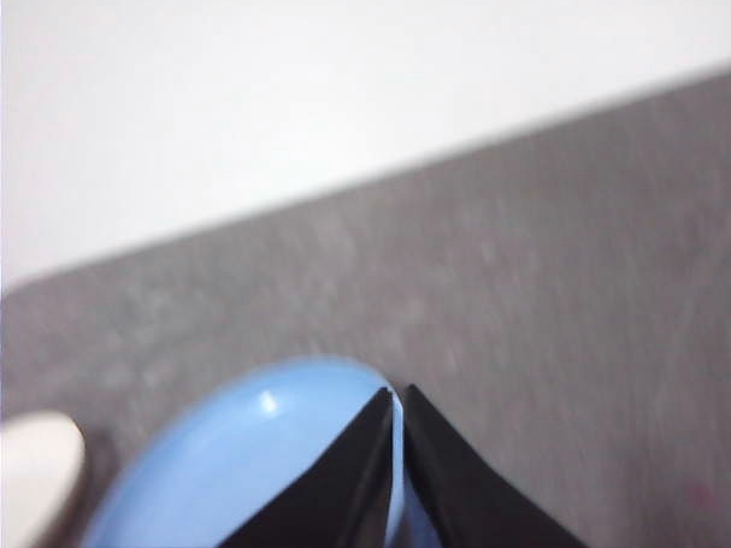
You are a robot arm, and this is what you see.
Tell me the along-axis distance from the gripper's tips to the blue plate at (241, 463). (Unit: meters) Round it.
Around 0.18 m.
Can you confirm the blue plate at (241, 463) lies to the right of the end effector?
No.
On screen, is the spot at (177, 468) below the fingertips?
Yes.
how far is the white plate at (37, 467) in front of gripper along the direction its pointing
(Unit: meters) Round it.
Around 0.23 m.
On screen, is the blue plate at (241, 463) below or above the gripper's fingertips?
Below.
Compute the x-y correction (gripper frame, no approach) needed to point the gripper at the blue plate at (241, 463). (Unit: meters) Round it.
0.10 m to the left and 0.17 m down.
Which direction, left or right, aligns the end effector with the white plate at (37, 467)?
Left.
